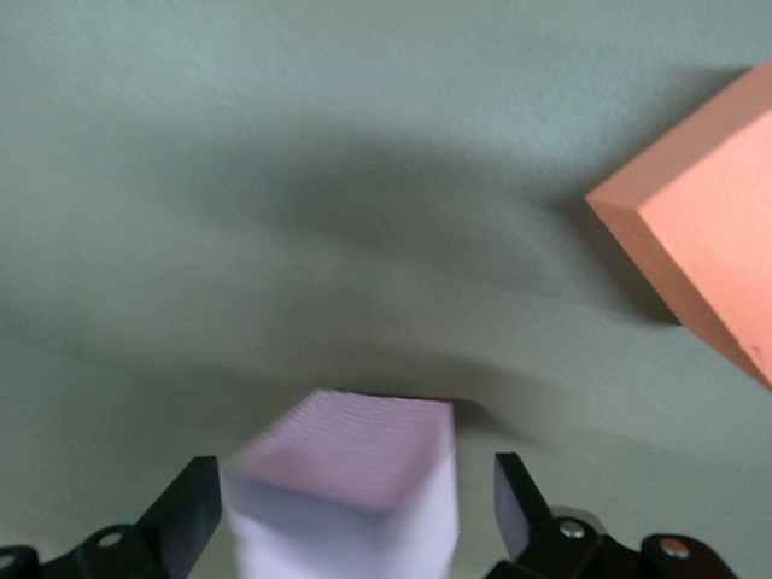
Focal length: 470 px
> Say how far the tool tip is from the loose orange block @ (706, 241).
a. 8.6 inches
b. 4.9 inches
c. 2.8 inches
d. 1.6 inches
b
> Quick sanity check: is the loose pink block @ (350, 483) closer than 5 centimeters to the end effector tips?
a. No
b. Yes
b
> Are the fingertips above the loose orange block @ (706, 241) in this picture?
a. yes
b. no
b
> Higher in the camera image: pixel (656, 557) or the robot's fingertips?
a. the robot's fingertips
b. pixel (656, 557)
a
